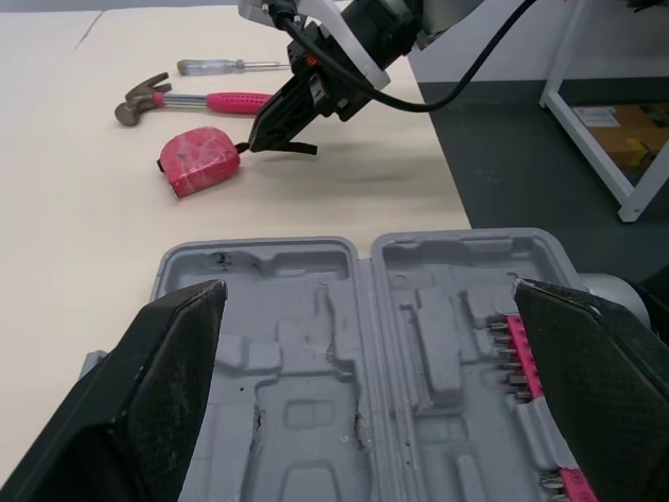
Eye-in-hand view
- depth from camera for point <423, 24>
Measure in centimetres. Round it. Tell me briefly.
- In this image, the depth of point <423, 24> is roughly 26 cm.
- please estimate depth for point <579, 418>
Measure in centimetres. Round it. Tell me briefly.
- The distance between the lens and point <579, 418> is 7 cm.
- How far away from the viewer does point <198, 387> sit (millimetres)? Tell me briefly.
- Seen from the camera, point <198, 387> lies at a depth of 79 mm.
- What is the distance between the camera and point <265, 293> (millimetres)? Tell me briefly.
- The estimated depth of point <265, 293> from the camera is 256 mm.
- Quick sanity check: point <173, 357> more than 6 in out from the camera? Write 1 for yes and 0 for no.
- 0
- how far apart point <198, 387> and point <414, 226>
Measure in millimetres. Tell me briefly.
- The 3D distance between point <198, 387> and point <414, 226> comes to 239 mm.
